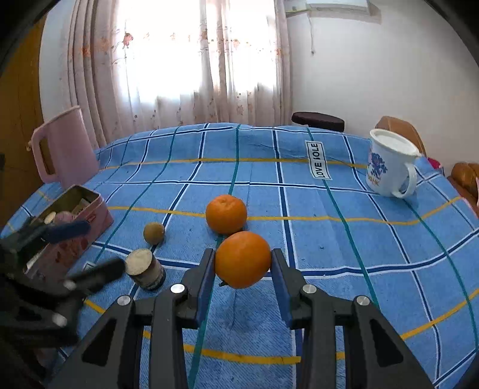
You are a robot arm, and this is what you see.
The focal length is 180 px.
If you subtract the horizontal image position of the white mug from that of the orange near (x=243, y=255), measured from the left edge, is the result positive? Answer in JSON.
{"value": "no"}

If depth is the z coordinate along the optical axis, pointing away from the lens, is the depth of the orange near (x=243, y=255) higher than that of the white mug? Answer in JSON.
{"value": "no"}

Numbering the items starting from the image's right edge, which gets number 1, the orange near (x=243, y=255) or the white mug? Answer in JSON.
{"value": "the white mug"}

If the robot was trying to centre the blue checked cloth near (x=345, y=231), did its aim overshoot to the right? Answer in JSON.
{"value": "no"}

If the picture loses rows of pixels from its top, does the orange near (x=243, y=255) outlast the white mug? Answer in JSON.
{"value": "yes"}

